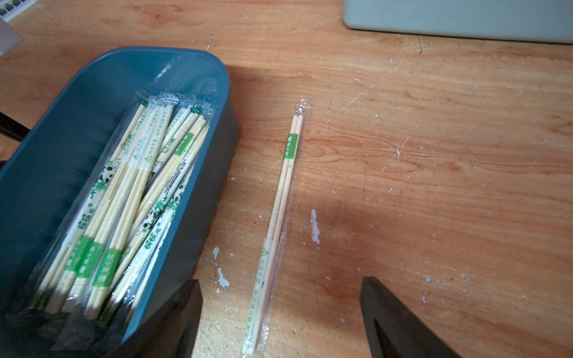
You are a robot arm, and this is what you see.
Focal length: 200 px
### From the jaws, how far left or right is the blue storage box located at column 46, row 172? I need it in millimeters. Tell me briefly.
That's 215 millimeters left.

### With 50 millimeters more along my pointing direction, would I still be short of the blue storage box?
yes

